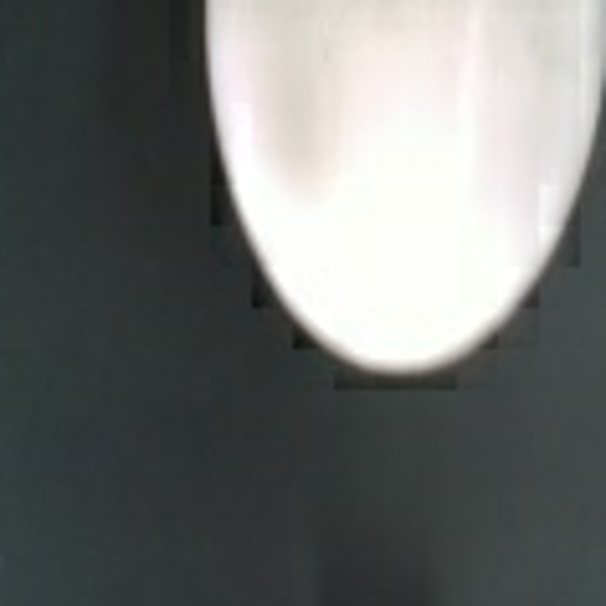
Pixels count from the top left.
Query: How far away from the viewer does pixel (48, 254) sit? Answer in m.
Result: 0.154m
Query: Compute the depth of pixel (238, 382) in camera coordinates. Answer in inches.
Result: 6.3in
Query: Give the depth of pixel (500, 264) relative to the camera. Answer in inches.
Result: 4.2in
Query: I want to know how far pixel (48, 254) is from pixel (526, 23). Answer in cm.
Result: 9.3cm
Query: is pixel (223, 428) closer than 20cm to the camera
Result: yes
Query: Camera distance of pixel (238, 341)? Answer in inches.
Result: 6.2in
